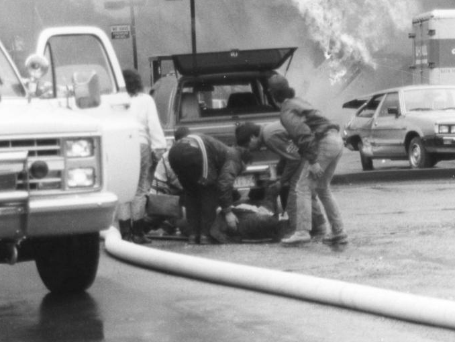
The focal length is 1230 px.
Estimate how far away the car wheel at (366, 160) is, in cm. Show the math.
Endpoints: (361, 150), (365, 171)
Physical size ≈ 38.4 cm
Size in the image = √((365 - 361)² + (171 - 150)²) = 21 px
Distance from the camera = focal length × physical size / size in the image = 1230 × 38.4 / 21 = 2249.1 cm
